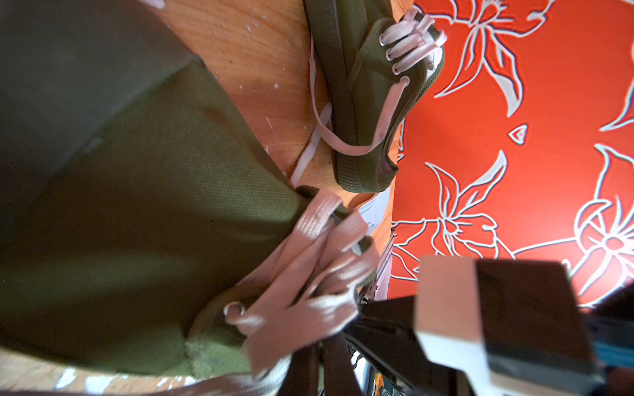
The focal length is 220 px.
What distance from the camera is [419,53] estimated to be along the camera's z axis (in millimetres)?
176

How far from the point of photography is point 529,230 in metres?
0.545

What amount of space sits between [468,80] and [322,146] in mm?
518

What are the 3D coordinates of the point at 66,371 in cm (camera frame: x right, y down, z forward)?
(-10.2, 6.7, 8.9)

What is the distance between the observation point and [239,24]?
13.3 cm

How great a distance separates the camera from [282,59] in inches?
6.65

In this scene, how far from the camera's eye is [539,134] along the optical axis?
0.500m

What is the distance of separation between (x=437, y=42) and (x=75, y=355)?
0.295m

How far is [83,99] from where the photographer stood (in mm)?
65

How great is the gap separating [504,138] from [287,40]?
59.2 cm

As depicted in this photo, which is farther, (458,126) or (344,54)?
(458,126)

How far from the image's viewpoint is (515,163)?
1.749 ft

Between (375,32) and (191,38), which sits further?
(375,32)

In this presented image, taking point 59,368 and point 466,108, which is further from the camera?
point 466,108

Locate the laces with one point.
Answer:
(309, 274)

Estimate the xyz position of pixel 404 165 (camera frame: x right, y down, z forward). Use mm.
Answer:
(249, -73, 664)

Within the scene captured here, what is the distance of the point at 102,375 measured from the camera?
9.9 centimetres

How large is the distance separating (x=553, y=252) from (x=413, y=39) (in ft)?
2.136
